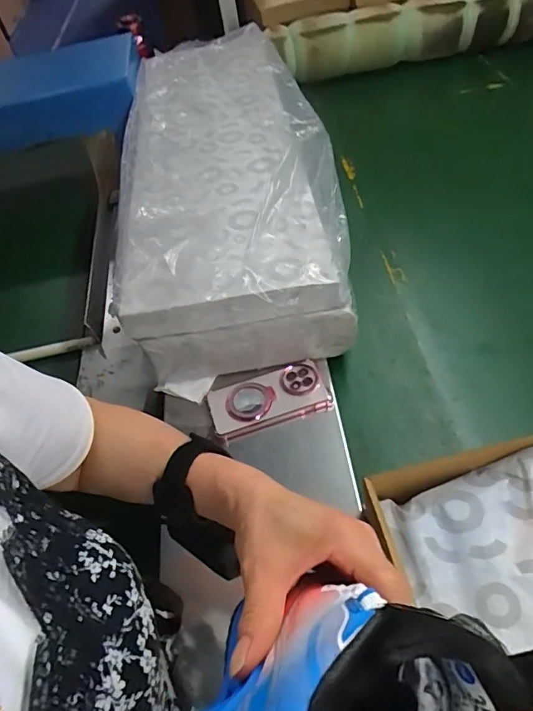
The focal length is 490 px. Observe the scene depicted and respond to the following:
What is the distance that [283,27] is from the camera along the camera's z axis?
1.149 m

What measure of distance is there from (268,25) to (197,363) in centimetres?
97.1

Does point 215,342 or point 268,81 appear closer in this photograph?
point 215,342

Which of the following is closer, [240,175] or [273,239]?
[273,239]

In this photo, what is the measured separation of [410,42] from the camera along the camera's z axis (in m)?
1.280

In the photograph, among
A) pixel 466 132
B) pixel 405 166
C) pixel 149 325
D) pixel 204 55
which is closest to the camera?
pixel 149 325

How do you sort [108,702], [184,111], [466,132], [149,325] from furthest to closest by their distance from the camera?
1. [466,132]
2. [184,111]
3. [149,325]
4. [108,702]

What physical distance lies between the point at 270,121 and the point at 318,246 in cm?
37.0

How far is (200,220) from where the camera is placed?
729 millimetres

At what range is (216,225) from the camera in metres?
0.717

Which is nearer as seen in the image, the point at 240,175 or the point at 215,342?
the point at 215,342

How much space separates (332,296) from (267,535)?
16.11 inches

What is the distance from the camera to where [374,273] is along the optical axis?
844 millimetres

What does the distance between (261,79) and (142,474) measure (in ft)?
2.984

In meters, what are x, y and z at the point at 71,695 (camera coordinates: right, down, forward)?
(-0.085, 0.149, 0.216)

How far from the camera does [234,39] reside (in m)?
1.108

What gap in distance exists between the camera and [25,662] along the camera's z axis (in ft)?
0.667

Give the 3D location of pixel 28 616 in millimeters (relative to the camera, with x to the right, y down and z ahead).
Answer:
(-103, 113, 214)

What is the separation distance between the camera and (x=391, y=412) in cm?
66.7

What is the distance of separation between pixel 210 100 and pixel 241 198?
14.31 inches

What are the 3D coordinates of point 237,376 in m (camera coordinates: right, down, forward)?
(-0.041, 0.030, 0.695)

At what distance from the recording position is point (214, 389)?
2.230ft

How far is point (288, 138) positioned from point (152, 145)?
247 mm
